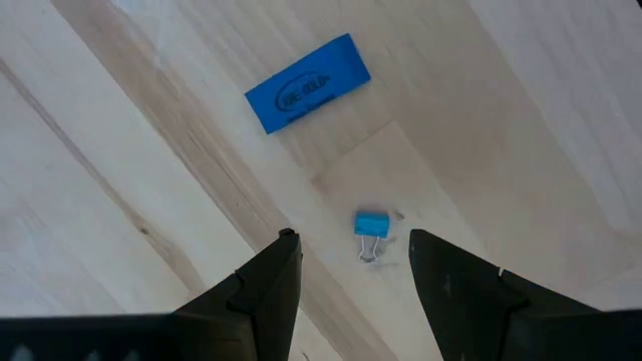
Operator: Measured only along the gripper's pointing direction, how far away from the fingertips is the eraser @ [307, 82]?
[a] 4 centimetres
[b] 7 centimetres
Robot: a
Operator: In the wrist view, how should the gripper be shifted to sit in line with the eraser @ [307, 82]?
[a] left: 2 centimetres, then up: 5 centimetres
[b] left: 2 centimetres, then down: 5 centimetres
Robot: a
Operator: Does the hand's line of travel pass the small binder clip @ [371, 226] at a distance of 4 centimetres or less?
[a] Yes
[b] No
Robot: a
Operator: would 2 centimetres of forward travel leave the gripper short of the small binder clip @ [371, 226]
[a] No
[b] Yes
Robot: b
